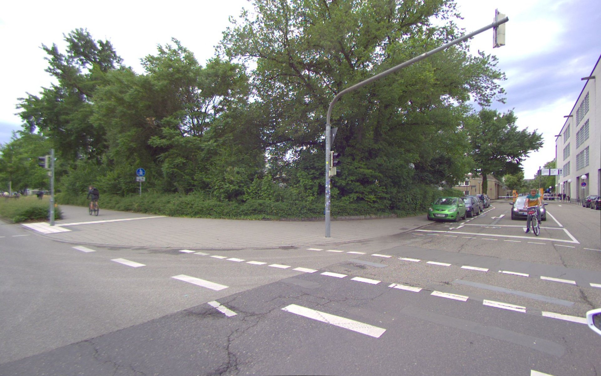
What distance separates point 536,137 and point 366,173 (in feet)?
197

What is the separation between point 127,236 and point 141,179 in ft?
49.9

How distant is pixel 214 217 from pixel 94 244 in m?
6.89

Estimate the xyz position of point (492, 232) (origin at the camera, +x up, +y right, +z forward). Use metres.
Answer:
(-1.60, 7.63, 12.39)

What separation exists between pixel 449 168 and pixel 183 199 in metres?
27.0

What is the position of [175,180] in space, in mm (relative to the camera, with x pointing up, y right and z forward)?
(615, -7986, 19383)

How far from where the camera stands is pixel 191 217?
15.5m

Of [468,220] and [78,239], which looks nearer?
[78,239]

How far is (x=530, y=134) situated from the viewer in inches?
2247

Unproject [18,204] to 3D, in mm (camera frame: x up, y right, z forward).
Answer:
(-739, -15105, 16388)

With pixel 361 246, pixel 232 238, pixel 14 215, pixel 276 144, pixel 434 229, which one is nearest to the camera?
pixel 361 246

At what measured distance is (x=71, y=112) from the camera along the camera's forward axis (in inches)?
1170

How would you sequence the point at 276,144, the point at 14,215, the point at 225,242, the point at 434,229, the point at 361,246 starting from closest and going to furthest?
the point at 361,246, the point at 225,242, the point at 434,229, the point at 14,215, the point at 276,144

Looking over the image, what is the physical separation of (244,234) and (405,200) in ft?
46.1

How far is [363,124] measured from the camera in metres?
20.2

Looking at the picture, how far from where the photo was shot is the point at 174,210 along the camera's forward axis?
18.2 metres

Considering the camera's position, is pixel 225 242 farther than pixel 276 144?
No

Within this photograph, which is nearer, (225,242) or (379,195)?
(225,242)

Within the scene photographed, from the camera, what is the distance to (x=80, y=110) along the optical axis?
98.7ft

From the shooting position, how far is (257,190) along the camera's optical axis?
1797 centimetres

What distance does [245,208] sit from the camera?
16956mm

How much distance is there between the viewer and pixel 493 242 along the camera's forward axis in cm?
1005

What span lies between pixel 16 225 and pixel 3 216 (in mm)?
5563
